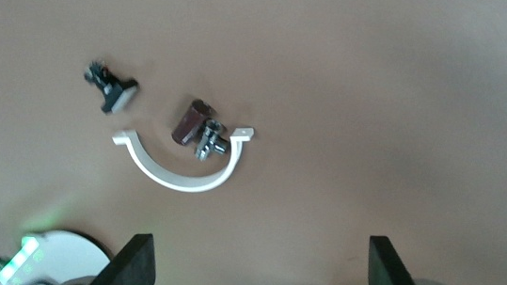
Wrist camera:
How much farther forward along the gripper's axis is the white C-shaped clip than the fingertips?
Roughly 34.0 cm.

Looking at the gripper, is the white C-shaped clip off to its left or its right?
Left.

